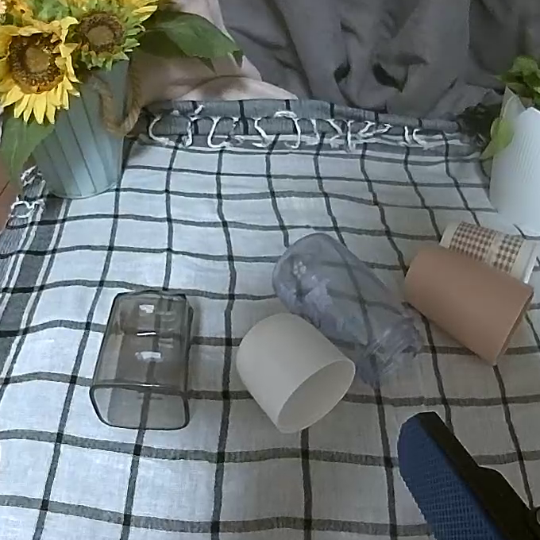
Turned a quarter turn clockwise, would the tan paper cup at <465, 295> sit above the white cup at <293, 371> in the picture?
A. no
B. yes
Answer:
A
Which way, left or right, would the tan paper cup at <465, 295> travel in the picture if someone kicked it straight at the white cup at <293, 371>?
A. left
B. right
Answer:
A
